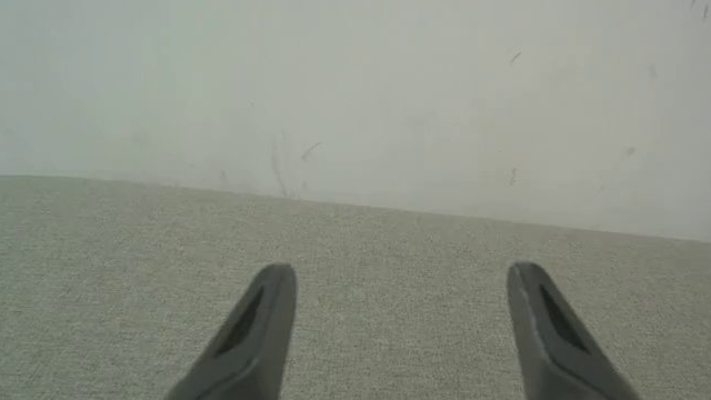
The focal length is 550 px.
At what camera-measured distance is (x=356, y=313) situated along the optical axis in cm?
32.1

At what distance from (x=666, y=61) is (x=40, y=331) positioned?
57.1 centimetres

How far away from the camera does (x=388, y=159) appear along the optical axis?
60.4 cm

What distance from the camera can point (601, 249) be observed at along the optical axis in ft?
1.373

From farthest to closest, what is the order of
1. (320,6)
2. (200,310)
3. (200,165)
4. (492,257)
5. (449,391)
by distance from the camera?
1. (200,165)
2. (320,6)
3. (492,257)
4. (200,310)
5. (449,391)

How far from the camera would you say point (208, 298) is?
0.328 meters

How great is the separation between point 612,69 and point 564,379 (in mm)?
545

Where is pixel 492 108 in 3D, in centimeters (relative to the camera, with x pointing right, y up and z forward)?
(14.4, 9.6, 56.6)

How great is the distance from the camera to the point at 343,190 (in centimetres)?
62.7

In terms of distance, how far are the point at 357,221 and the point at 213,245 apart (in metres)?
0.110

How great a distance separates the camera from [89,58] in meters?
0.573

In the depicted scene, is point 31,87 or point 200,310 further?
point 31,87

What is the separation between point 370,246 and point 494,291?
9.6 centimetres

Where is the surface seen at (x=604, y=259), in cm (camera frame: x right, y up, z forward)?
(19.0, -4.6, 40.1)

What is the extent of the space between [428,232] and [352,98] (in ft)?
0.676

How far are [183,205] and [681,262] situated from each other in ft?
1.299

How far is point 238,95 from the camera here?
58.1 centimetres

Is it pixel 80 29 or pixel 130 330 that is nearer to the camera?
pixel 130 330

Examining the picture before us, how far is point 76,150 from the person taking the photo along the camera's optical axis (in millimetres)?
626

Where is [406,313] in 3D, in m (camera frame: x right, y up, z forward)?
(0.030, -0.068, 0.323)

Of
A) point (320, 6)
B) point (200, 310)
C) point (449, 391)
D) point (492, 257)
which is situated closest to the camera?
point (449, 391)

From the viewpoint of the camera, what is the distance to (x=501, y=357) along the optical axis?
0.953 feet
